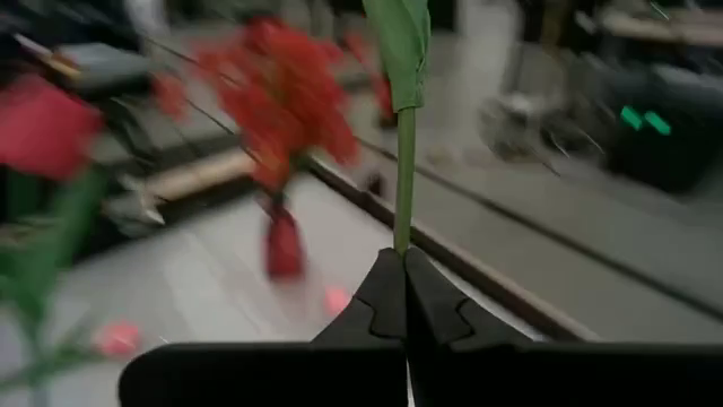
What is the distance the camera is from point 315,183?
2.256 ft

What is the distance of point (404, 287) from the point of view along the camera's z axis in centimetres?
8.1

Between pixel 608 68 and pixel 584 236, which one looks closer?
pixel 584 236

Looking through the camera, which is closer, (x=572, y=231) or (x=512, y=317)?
(x=512, y=317)

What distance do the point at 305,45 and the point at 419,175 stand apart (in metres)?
2.047

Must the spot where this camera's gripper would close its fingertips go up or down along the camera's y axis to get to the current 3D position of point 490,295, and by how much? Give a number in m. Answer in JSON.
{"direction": "down", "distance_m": 0.096}

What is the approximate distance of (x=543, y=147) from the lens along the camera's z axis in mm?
2580

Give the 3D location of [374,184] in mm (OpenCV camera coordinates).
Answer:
(14, -37, 642)

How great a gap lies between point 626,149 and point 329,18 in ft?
12.347

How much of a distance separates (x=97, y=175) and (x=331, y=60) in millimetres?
199

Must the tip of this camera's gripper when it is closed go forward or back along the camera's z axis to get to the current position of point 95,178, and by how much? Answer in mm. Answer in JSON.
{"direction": "forward", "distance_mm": 89}

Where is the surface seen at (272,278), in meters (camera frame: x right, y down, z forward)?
(-0.128, 0.099, 0.495)

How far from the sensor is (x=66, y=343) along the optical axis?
1.345 feet

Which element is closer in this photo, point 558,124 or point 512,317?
point 512,317

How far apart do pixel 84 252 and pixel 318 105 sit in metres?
0.453

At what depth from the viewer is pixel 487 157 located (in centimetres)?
248.1

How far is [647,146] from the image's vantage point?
211.0 centimetres

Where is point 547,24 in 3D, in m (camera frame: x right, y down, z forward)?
(1.285, -1.291, 2.568)

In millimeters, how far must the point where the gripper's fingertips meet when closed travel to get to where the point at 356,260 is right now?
420

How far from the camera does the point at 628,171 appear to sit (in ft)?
7.340

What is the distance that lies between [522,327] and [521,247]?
1.450 meters

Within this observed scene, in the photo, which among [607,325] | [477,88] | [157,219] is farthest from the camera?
[477,88]

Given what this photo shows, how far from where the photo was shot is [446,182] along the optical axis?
2.224 metres

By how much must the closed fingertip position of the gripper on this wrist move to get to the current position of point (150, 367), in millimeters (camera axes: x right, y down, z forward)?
(-31, -3, -75)

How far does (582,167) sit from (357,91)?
2.051m

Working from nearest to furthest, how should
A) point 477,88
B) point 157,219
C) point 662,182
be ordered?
point 157,219, point 662,182, point 477,88

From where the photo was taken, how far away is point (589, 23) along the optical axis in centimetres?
240.3
